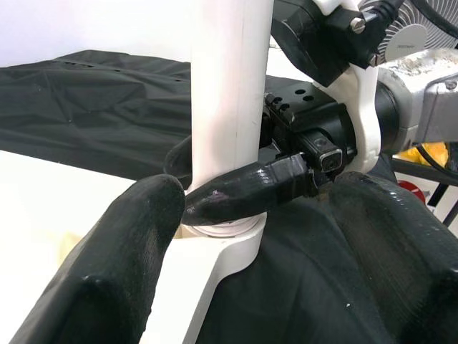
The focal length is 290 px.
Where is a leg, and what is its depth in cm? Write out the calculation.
Location: (229, 93)
Opposite edges: (191, 94), (262, 96)
Apparent span = √((262 - 191)² + (96 - 94)²) = 71 px
Actual span ≈ 3.7 cm
Distance = focal length · actual span / apparent span = 290 · 3.7 / 71 = 15.1 cm
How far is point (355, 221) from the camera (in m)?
0.09
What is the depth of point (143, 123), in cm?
36.9
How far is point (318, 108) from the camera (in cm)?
15.1
